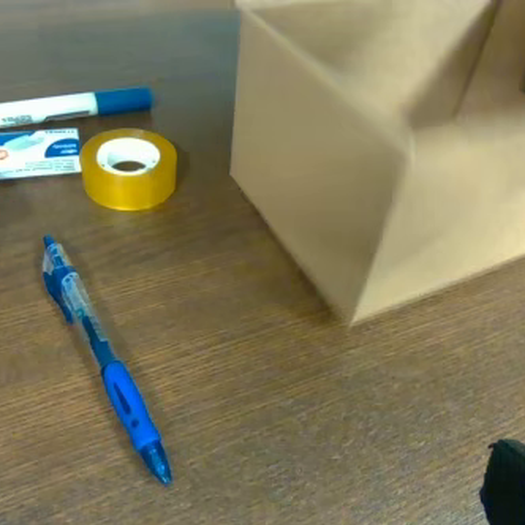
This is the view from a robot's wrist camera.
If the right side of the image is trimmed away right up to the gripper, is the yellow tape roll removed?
no

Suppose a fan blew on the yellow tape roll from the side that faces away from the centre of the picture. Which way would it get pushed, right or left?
right

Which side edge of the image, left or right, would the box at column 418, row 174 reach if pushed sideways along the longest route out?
left

